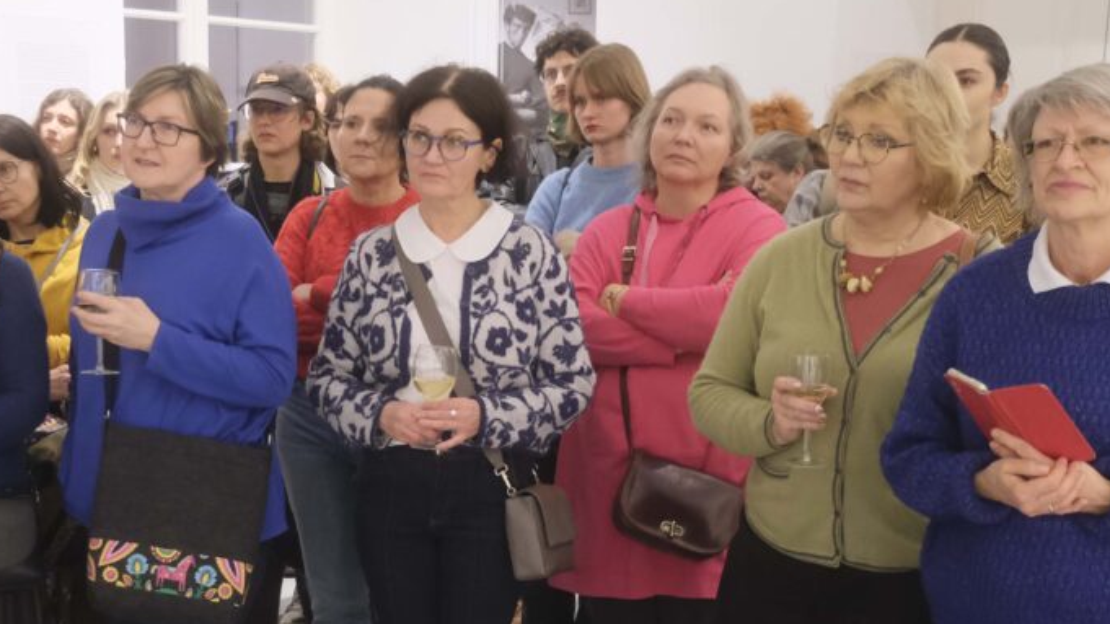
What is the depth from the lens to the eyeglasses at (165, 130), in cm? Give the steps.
Opposite edges: (120, 130), (202, 137)
Real size parallel to the image plane ≈ 14.9 cm
Apparent size = √((202 - 120)² + (137 - 130)²) = 82 px
Focal length ≈ 1670 px
Distance = focal length · real size / apparent size = 1670 · 14.9 / 82 = 303.5 cm
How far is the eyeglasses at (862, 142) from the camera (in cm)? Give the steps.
Opposite edges: (824, 140), (911, 145)
Real size parallel to the image plane ≈ 14.3 cm
Apparent size = √((911 - 824)² + (145 - 140)²) = 87 px
Distance = focal length · real size / apparent size = 1670 · 14.3 / 87 = 274.5 cm
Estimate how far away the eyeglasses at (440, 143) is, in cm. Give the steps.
Opposite edges: (402, 142), (484, 144)
Real size parallel to the image plane ≈ 14.9 cm
Apparent size = √((484 - 402)² + (144 - 142)²) = 82 px
Distance = focal length · real size / apparent size = 1670 · 14.9 / 82 = 303.5 cm
